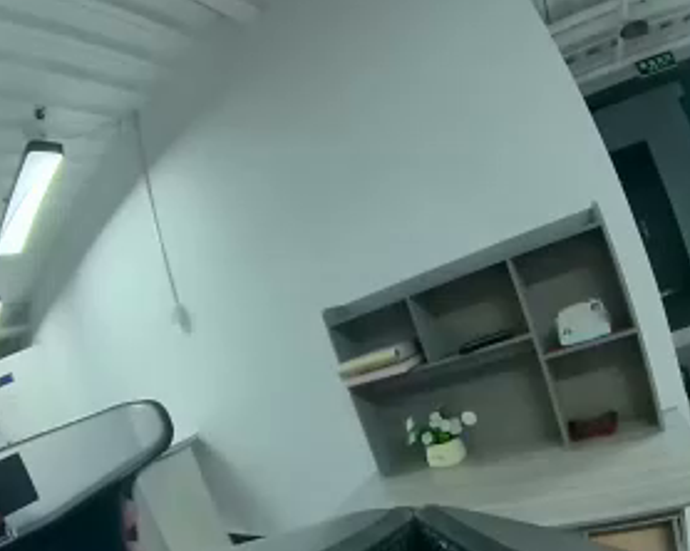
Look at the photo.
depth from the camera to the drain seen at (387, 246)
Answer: There isn't a drain in this view.
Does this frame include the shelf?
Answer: Yes.
